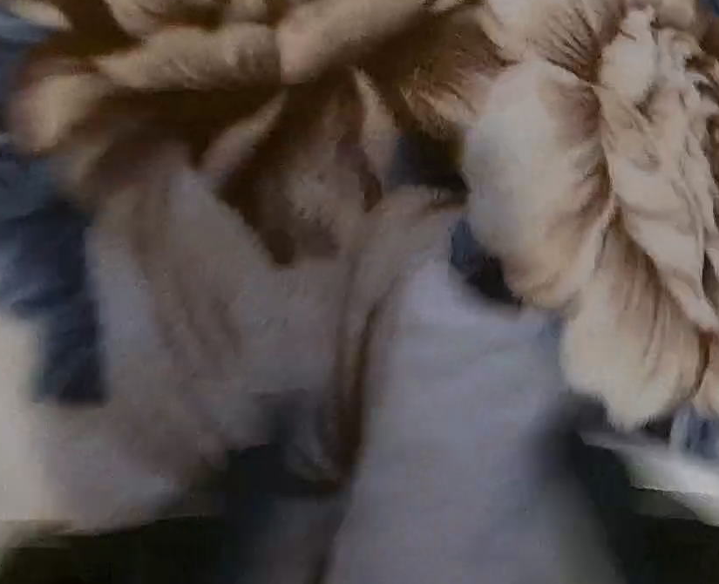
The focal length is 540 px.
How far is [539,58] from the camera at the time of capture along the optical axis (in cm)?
14.7

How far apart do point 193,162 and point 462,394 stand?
3.33 inches

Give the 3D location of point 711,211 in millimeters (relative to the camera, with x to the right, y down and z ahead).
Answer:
(133, -29, 168)

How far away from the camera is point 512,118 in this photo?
5.57 inches

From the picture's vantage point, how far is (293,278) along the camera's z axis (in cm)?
12.0

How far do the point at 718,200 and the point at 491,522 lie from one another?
0.484ft

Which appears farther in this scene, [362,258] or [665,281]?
[665,281]

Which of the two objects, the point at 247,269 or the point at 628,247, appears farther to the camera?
the point at 628,247

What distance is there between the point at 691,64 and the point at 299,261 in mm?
179

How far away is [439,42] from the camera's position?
0.14 meters

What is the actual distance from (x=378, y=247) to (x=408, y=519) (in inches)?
2.67

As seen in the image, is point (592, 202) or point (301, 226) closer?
point (301, 226)

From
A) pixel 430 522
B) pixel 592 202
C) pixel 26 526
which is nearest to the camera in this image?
pixel 26 526

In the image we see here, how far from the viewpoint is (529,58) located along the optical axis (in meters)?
0.14

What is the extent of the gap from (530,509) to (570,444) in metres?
0.02

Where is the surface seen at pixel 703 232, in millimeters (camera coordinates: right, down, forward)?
(126, -21, 165)

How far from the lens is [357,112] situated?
0.417 ft

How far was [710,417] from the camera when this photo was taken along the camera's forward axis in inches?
6.30

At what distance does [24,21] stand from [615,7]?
0.19 metres

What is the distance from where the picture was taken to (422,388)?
126 millimetres

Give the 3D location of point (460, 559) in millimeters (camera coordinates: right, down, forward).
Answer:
(25, 71, 127)

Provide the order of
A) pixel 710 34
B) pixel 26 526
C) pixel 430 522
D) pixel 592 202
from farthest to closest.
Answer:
pixel 710 34
pixel 592 202
pixel 430 522
pixel 26 526

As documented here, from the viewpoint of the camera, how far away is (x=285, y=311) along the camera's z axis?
0.392 feet
